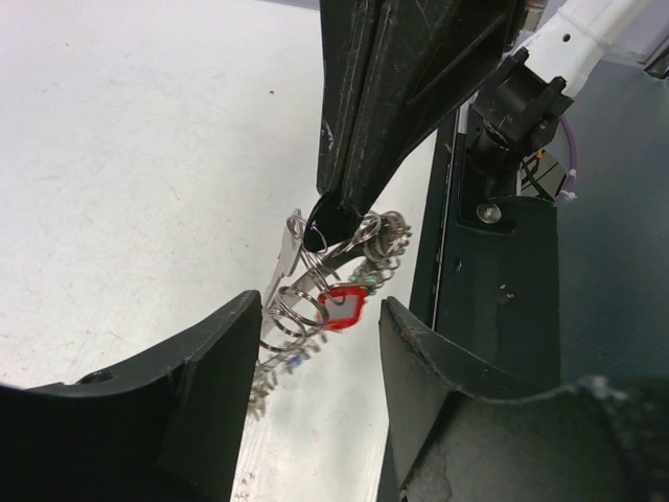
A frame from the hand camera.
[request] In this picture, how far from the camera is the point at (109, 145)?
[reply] Around 0.516 meters.
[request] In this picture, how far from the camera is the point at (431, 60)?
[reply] Around 0.114 meters.
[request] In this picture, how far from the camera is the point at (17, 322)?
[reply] Around 0.414 meters.
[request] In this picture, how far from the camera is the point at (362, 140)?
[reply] Around 0.127 meters.
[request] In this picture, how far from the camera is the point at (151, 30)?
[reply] Around 0.612 meters.
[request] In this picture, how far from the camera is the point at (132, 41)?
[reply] Around 0.600 meters.
